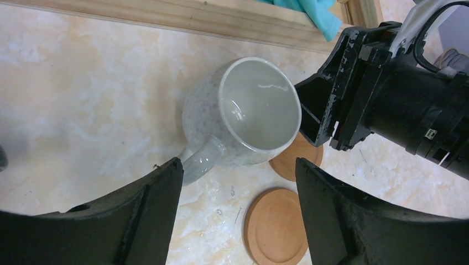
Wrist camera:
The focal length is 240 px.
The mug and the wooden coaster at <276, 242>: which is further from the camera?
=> For the mug versus the wooden coaster at <276, 242>, the deeper object is the wooden coaster.
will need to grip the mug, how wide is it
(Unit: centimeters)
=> From the image, the width of the mug is estimated at 10.2 centimeters.
